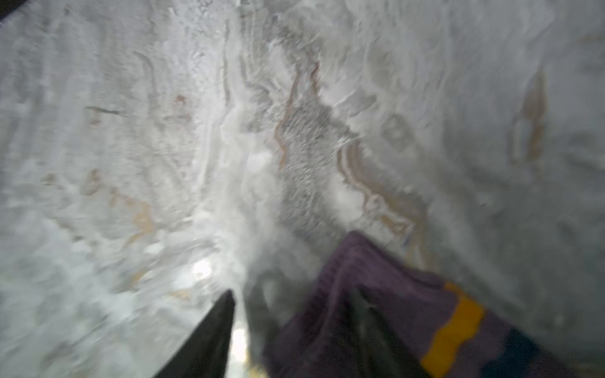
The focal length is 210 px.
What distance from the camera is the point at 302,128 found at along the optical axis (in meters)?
0.12

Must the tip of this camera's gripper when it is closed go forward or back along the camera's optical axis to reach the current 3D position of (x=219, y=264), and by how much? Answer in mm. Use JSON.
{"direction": "forward", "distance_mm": 18}

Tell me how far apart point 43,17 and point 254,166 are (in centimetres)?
21.1

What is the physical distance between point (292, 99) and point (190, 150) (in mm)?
66

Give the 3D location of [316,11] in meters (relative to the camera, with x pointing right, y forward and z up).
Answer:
(0.015, 0.132, 0.100)

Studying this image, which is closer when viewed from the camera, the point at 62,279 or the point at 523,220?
the point at 523,220

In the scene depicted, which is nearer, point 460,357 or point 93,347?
point 460,357

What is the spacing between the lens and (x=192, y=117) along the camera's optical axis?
131 mm

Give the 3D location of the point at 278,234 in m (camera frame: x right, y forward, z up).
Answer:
(-0.007, 0.111, -0.025)

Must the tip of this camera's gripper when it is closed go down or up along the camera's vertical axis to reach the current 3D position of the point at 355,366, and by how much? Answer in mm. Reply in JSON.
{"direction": "down", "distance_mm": 24}

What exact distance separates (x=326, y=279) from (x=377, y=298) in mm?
23

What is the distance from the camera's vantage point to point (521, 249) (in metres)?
0.10

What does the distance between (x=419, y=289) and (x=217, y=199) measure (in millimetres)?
107

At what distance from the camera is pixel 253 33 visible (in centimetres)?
13.5

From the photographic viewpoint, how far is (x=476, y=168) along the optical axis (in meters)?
0.10

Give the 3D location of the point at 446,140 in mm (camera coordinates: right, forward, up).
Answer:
(78, 107, 21)

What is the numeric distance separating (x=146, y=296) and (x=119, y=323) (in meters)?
0.02

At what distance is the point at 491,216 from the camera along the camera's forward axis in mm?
99

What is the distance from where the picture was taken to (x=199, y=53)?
0.454 feet

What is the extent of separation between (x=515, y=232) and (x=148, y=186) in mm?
190

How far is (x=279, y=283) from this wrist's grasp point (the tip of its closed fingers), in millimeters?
14

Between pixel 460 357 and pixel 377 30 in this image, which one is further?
pixel 377 30

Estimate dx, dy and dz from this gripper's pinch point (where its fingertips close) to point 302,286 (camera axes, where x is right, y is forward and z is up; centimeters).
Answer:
(0.6, 1.0, 0.3)

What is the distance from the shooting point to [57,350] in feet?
0.38

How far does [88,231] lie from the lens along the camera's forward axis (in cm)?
12.6
